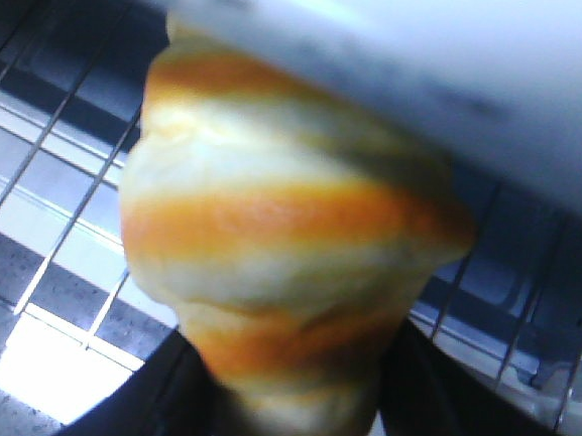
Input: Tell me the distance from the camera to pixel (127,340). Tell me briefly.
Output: Roughly 20.9 centimetres.
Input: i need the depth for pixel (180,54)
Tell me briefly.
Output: 8.0 centimetres or so.
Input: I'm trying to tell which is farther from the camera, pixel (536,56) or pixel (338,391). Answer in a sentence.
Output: Pixel (338,391) is further away.
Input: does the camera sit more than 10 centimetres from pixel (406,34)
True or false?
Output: false
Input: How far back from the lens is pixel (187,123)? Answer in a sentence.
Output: That's 7.8 centimetres.
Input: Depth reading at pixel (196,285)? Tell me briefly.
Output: Estimated at 7.6 centimetres.
